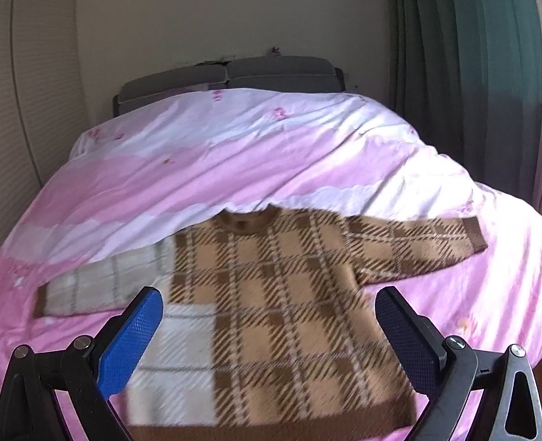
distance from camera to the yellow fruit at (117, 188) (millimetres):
Not found.
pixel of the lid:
No lid visible.
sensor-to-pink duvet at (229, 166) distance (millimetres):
657
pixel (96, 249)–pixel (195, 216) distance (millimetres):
251
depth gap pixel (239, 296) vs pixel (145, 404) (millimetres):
164
